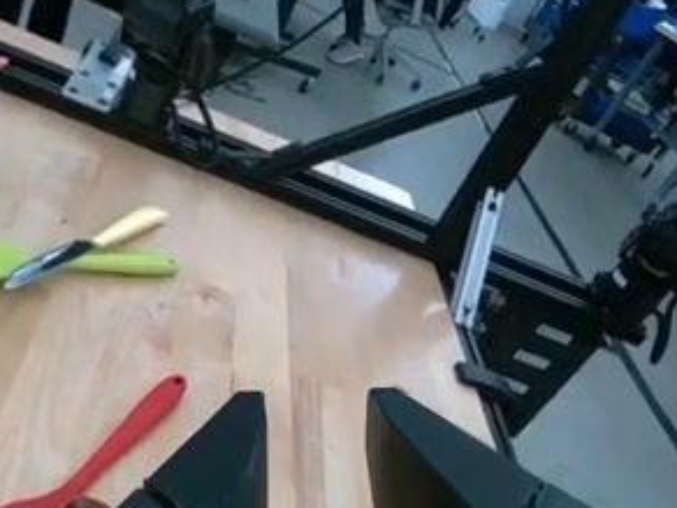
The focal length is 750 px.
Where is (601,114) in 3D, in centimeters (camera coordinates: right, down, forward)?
(192.2, -102.6, 590.4)

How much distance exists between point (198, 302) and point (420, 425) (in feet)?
1.686

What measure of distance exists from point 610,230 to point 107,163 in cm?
411.9

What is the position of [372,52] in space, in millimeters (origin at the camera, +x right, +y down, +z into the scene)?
(196, -1287, 4925)

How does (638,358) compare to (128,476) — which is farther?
(638,358)

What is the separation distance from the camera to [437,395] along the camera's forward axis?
649 mm

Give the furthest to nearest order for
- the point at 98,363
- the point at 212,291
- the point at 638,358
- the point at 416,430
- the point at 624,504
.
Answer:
1. the point at 638,358
2. the point at 624,504
3. the point at 212,291
4. the point at 98,363
5. the point at 416,430

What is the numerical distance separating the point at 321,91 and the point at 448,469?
13.469ft

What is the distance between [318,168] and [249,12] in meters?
0.352

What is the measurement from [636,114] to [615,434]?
146.45 inches

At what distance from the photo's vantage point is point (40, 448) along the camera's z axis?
401 millimetres

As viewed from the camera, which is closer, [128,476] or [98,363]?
[128,476]

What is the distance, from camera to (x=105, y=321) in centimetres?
51.8

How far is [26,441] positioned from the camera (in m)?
0.401

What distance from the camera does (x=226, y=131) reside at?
0.868 m

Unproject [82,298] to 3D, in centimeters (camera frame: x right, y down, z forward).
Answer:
(-18.6, 3.2, 52.4)

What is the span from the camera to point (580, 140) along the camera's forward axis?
5878 mm

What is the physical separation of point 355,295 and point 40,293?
0.311 meters

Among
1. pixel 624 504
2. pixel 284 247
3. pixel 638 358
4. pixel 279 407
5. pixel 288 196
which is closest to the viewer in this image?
pixel 279 407

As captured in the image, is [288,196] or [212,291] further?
[288,196]

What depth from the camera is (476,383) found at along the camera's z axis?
0.687 metres

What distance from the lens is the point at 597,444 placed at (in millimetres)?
2568

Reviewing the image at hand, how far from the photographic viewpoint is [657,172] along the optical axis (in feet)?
18.638
